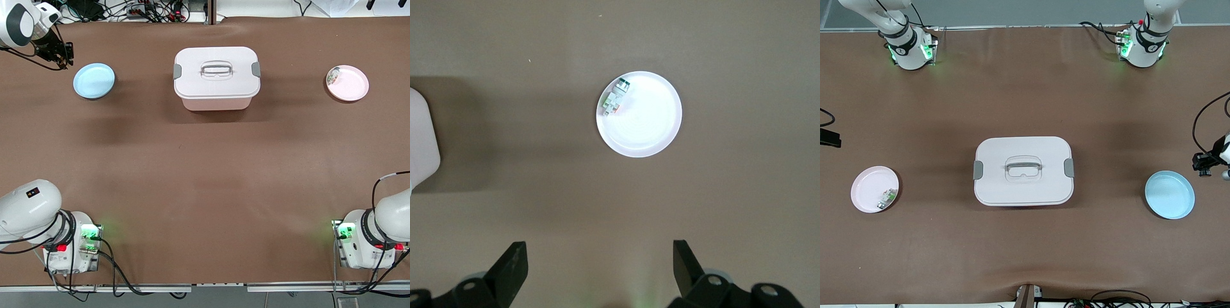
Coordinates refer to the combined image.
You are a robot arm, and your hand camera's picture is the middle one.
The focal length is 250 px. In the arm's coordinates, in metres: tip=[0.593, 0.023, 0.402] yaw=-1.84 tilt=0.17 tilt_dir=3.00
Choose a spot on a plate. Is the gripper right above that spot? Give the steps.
Plate: at (650, 125)
Where the gripper would land: (605, 130)
Offset right in the picture ~ 0.100 m
Offset up in the picture ~ 0.009 m
Picture right, in the arm's axes = (cos(yaw), sin(yaw)) = (cos(-1.84), sin(-1.84)) = (-0.266, -0.964)
Picture up, in the arm's axes = (-sin(yaw), cos(yaw)) = (0.964, -0.266)
Move = offset right * picture right + offset up * picture up = 0.100 * (-0.266, -0.964) + 0.009 * (0.964, -0.266) = (-0.018, -0.099) m
Goal = tip + move = (0.593, 0.023) + (-0.018, -0.099) = (0.575, -0.076) m
Length of the move = sqrt((-0.018)**2 + (-0.099)**2) = 0.101 m
Lined up (within 0.02 m)? 0.101 >= 0.02, so no
